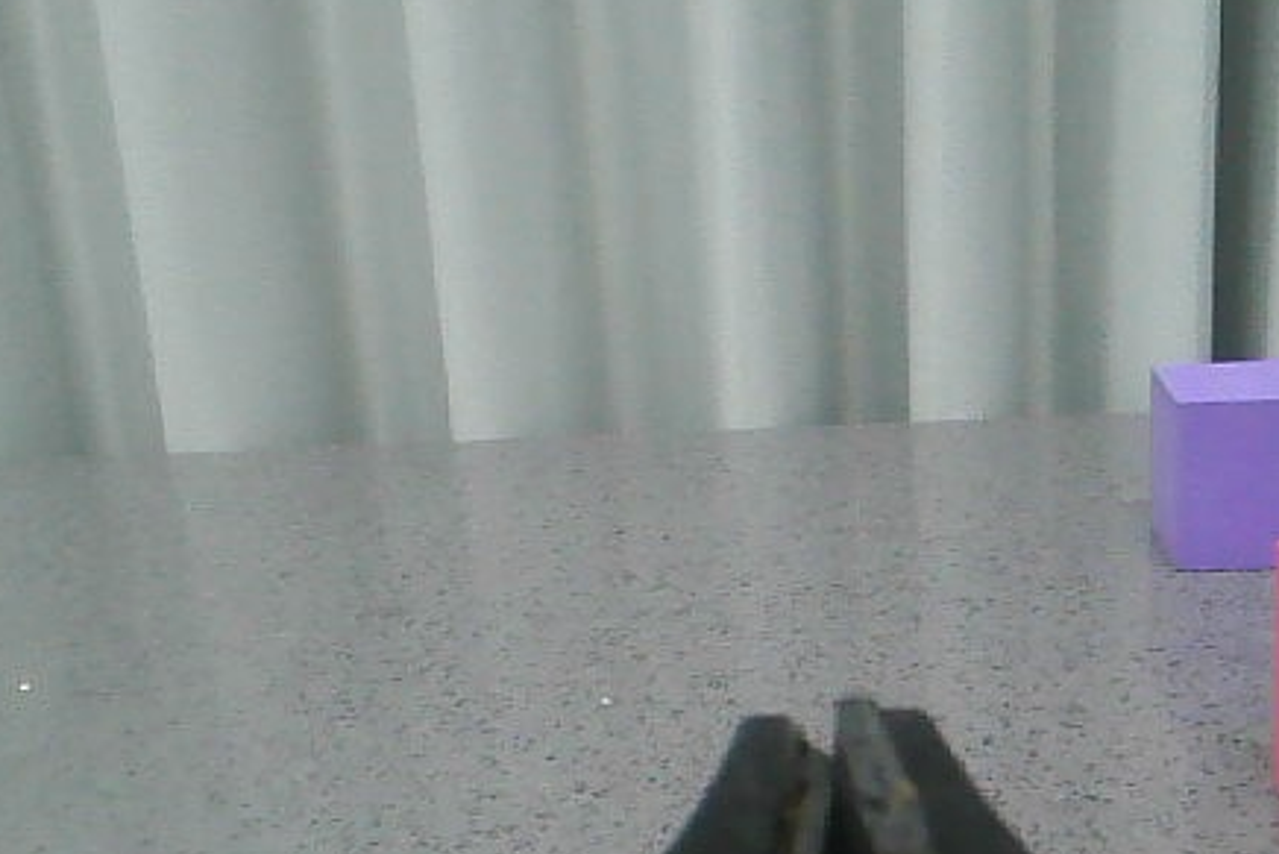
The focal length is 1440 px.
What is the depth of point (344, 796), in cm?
36.8
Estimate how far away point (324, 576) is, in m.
0.53
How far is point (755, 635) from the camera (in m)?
0.46
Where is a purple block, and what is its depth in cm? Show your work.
Pixel: (1256, 441)
Endpoints: (1258, 362), (1258, 567)
Size in pixels = 567 - 362 = 205 px
Actual size ≈ 7.3 cm
Distance from the camera = focal length · actual size / size in pixels = 1440 · 7.3 / 205 = 51.3 cm
